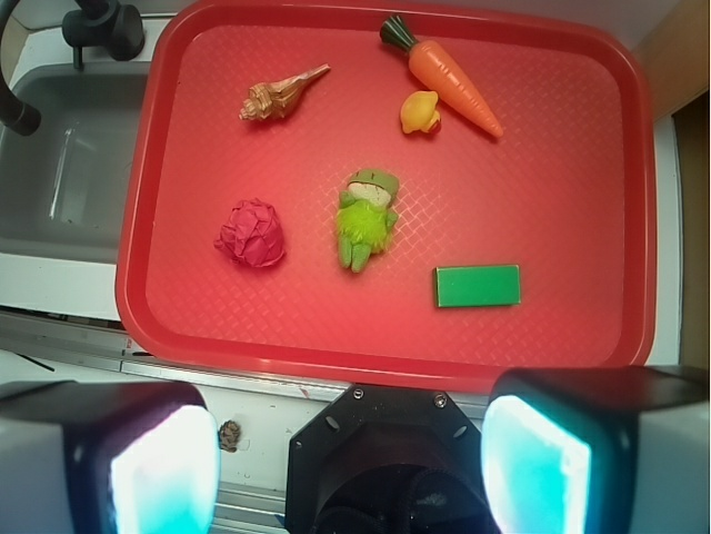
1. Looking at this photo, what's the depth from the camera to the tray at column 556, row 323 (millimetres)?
~286 millimetres.
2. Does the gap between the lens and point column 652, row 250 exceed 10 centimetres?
Yes.
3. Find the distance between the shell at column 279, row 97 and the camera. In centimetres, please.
~29.2 centimetres.
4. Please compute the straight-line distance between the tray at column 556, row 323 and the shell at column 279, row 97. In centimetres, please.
~28.7 centimetres.
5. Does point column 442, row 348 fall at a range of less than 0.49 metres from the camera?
Yes.
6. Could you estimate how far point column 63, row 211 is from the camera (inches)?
~12.1 inches.
